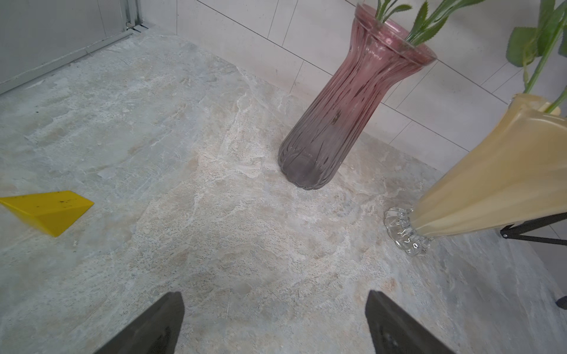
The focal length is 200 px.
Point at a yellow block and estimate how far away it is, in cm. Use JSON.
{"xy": [46, 211], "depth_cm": 16.8}
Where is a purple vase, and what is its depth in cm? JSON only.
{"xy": [343, 116], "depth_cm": 25.7}
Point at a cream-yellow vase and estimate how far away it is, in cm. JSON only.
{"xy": [497, 183], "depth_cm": 23.0}
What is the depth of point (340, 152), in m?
0.29
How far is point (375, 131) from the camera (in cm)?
56.0
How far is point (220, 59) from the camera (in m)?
0.48
